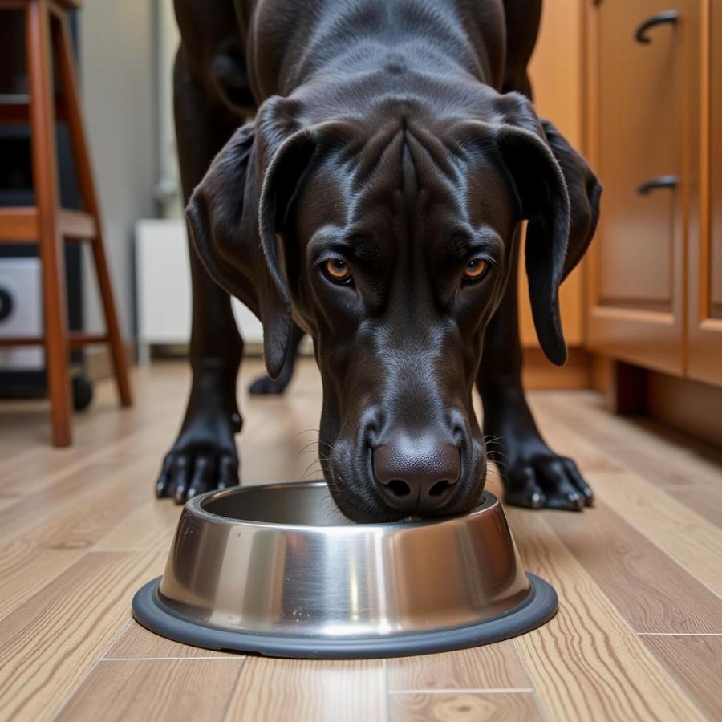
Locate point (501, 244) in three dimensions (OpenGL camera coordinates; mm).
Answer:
(187, 155, -1404)

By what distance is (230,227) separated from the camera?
157 cm

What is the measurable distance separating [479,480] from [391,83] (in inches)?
25.0

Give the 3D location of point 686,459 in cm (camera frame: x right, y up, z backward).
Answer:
(72, -22, -234)

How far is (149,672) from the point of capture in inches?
41.6

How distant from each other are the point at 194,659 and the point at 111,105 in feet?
14.6

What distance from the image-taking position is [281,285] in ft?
4.58

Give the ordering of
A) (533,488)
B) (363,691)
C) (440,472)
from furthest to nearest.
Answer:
(533,488), (440,472), (363,691)

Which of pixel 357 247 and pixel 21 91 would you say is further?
pixel 21 91

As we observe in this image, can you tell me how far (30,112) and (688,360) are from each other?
202cm

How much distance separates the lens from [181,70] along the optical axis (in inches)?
90.1

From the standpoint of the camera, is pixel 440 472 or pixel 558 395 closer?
pixel 440 472

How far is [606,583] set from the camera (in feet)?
4.53

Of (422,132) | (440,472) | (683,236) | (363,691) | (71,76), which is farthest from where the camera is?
(71,76)

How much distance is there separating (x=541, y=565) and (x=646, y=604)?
0.22 m

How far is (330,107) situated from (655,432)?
5.20ft

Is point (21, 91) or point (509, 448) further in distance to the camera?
point (21, 91)

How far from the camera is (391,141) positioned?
1412mm

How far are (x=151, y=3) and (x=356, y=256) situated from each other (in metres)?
5.33

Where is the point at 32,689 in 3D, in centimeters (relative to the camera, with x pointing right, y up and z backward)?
(-32, -32, -101)

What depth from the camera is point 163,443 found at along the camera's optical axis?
2.75 meters

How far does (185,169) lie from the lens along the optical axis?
227 cm

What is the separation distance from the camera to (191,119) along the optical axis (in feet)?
7.44
